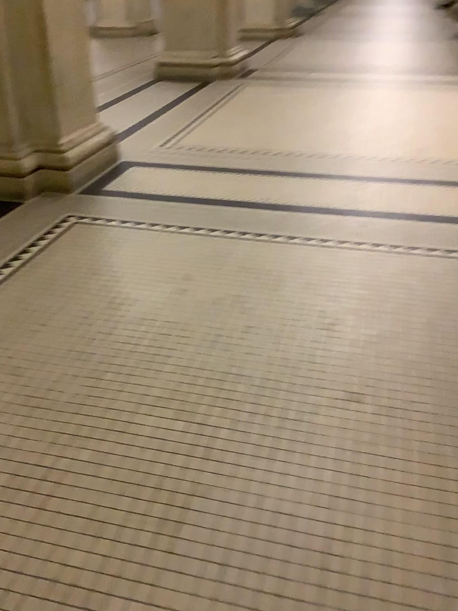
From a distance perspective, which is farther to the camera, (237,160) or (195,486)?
(237,160)

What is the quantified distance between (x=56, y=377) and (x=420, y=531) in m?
1.17

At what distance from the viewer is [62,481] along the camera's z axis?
5.35ft

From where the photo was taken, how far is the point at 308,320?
2308mm

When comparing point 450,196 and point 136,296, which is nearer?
point 136,296

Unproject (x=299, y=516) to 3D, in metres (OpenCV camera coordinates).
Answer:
(0.17, 0.50, 1.52)

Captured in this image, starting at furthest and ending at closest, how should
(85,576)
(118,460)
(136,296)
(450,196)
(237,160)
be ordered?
(237,160) → (450,196) → (136,296) → (118,460) → (85,576)

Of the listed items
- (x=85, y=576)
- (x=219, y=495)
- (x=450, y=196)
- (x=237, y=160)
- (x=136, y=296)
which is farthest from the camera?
(x=237, y=160)

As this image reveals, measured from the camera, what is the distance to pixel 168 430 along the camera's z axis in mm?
1799

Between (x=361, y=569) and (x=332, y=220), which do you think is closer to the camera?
(x=361, y=569)

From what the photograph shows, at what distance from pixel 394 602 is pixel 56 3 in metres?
3.22

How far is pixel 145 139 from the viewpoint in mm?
4454

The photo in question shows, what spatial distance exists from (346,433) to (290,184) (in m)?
2.16

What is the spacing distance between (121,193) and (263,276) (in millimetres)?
1311

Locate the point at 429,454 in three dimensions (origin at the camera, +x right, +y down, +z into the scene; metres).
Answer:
(0.53, 0.39, 1.70)

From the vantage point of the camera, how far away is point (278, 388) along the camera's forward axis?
1957 millimetres

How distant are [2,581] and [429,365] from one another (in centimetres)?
139

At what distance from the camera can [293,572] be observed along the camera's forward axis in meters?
1.39

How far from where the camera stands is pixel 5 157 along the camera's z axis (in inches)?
140

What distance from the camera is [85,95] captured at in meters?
3.62

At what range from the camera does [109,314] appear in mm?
2371

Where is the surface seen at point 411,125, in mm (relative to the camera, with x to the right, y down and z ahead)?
(1366, -1348, 4678)

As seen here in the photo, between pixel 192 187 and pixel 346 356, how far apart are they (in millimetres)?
1853
